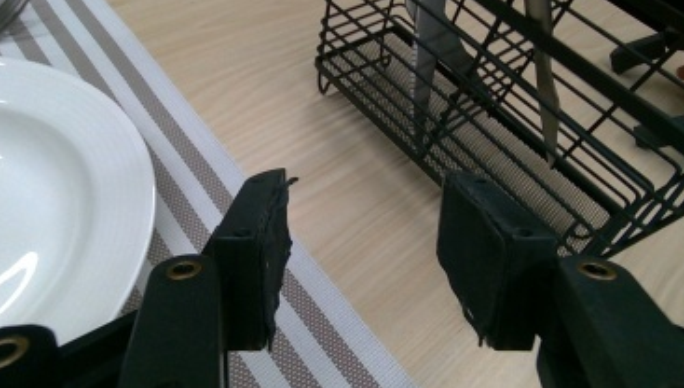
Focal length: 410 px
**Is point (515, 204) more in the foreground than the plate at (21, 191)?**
yep

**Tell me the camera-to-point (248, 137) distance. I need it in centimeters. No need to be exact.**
26 centimetres

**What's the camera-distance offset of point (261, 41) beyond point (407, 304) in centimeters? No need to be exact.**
9 centimetres

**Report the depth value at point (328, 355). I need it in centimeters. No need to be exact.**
20 centimetres

